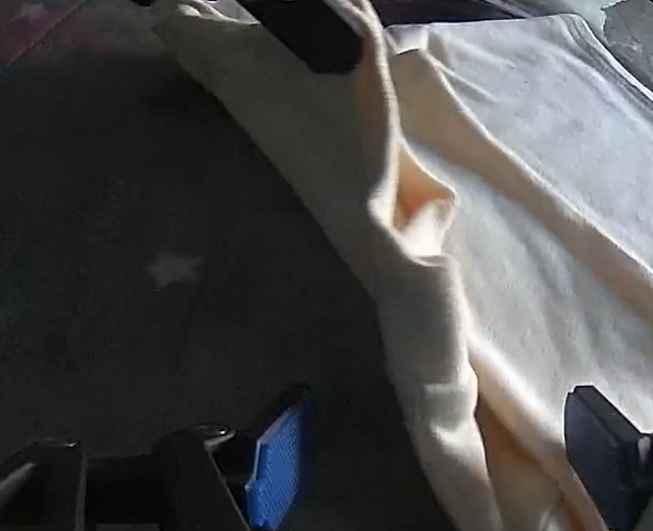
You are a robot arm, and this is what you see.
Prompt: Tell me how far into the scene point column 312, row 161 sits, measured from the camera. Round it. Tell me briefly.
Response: Maybe 0.20 m.

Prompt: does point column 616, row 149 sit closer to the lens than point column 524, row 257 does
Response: No.

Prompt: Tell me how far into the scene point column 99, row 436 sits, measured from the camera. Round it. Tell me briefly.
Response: I'd estimate 0.16 m.

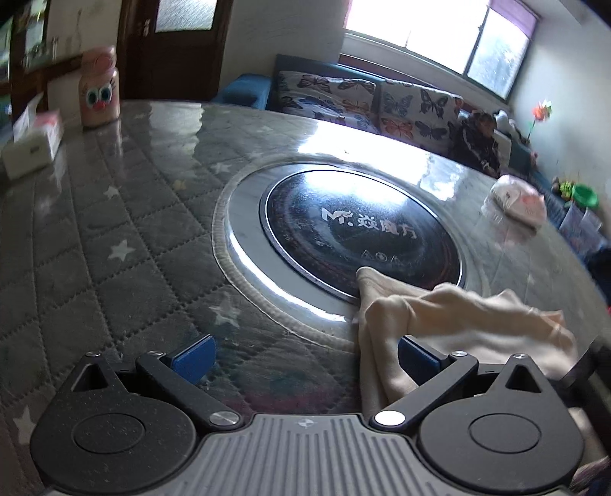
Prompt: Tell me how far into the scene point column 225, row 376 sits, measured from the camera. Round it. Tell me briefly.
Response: Maybe 0.15 m.

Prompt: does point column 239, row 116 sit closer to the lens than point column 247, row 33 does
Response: Yes.

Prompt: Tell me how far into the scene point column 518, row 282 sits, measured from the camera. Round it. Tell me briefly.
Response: I'd estimate 0.30 m.

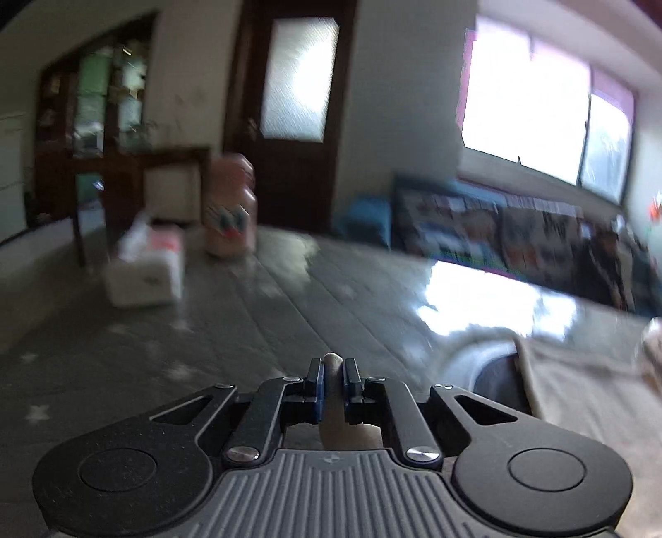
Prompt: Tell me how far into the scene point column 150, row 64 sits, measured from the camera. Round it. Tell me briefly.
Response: Maybe 1.64 m.

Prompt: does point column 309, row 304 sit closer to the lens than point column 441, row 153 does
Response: Yes.

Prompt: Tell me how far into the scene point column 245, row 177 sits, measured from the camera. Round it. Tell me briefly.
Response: I'd estimate 0.42 m.

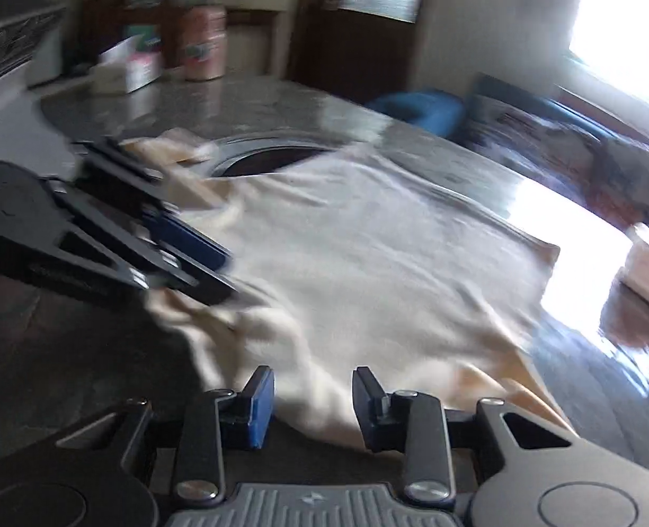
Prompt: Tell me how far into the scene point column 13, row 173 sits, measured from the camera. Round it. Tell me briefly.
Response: Maybe 0.12 m.

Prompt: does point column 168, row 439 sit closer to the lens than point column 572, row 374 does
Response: Yes.

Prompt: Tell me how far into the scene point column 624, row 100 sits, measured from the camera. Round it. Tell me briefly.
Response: I'd estimate 1.72 m.

